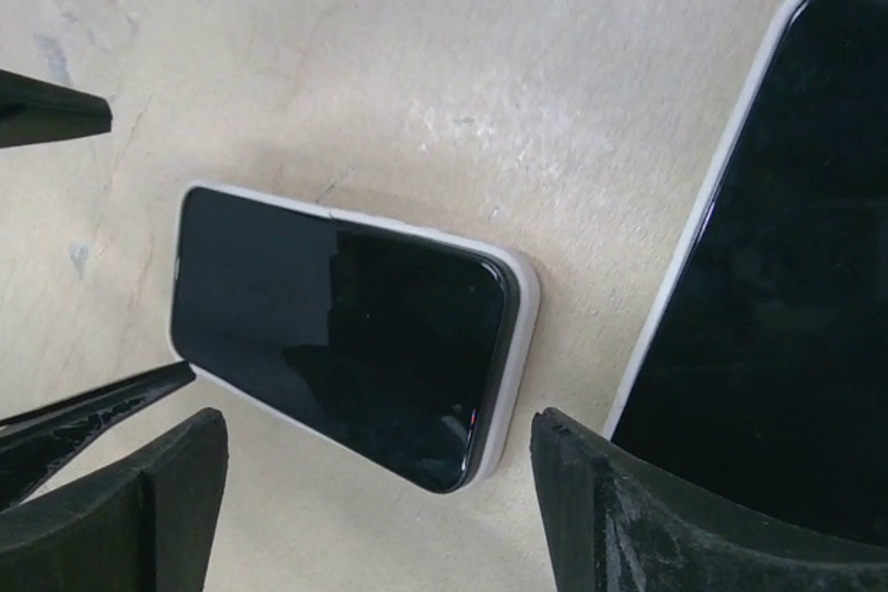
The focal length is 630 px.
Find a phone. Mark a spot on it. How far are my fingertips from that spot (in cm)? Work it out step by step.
Where the fingertips would meet: pixel (378, 421), depth ≈ 15.0 cm
Phone: pixel (354, 316), depth ≈ 20.0 cm
Ahead = object depth - fingertip depth = 20.0 - 15.0 = 5.0 cm
Right of the fingertips ≈ -0.8 cm
Down from the fingertips ≈ -2.8 cm
Total distance = √(ahead² + right² + down²) = √(5.0² + (-0.8)² + (-2.8)²) = 5.8 cm
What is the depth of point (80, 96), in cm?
18.7
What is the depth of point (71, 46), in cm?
29.2
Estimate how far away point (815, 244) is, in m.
0.13
